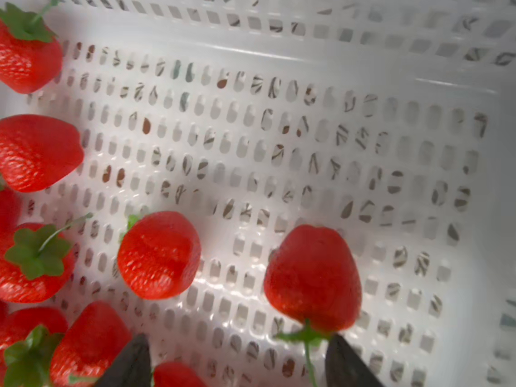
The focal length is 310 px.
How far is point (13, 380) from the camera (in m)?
0.149
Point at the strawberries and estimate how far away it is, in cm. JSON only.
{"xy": [158, 255], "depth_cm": 13.9}
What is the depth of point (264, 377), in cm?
16.3
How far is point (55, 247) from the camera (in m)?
0.169
